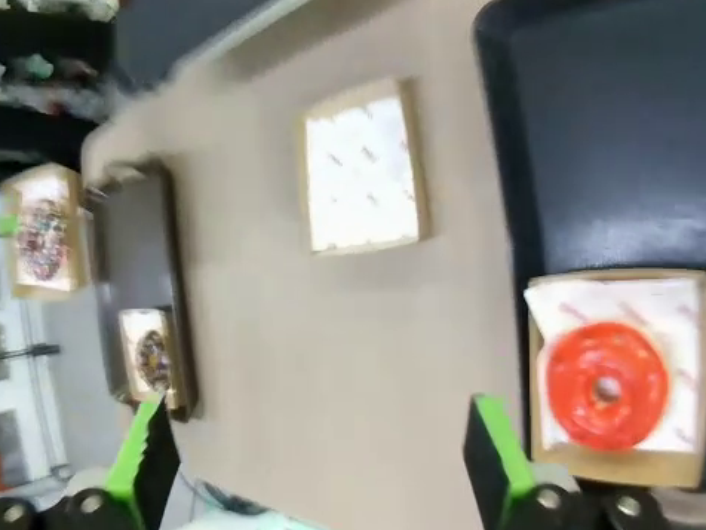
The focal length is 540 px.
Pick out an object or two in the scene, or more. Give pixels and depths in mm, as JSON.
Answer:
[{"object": "black tray", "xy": [604, 116], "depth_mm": 351}, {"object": "glossy red donut", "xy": [604, 385], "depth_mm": 338}]

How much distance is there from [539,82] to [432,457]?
1.126 ft

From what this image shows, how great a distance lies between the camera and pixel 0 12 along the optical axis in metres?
1.60

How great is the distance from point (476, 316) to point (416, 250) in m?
0.08

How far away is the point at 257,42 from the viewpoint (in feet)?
1.92

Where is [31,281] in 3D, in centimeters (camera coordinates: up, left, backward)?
(-1.9, 36.4, -53.6)

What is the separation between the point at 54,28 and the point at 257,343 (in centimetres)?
189.5

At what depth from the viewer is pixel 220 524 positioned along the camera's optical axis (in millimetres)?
869

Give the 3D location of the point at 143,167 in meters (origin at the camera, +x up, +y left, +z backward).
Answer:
(0.149, 0.316, -0.760)

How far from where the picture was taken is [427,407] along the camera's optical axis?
48.4 cm

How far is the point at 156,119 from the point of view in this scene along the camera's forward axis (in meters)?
0.74

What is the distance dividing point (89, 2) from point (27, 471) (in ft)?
11.35

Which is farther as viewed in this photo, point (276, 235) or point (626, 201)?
point (276, 235)

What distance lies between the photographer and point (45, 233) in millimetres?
515

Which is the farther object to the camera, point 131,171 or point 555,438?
point 131,171

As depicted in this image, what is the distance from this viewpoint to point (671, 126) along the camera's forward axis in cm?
32.0

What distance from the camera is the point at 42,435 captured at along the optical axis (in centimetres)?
362.6
